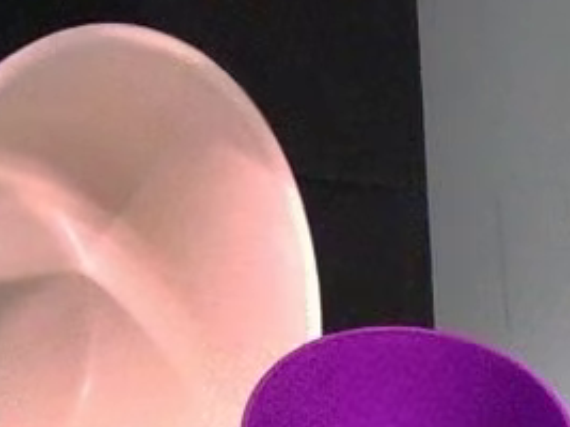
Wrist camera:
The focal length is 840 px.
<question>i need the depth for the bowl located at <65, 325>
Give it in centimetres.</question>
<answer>24.4 centimetres</answer>
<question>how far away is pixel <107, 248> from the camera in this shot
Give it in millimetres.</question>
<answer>252 millimetres</answer>
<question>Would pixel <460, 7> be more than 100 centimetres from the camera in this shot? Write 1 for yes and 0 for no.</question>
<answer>0</answer>
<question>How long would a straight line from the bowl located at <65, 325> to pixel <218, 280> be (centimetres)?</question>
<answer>4.5 centimetres</answer>
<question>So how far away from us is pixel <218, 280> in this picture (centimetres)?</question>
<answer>24.7 centimetres</answer>
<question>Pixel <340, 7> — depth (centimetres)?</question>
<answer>43.3 centimetres</answer>
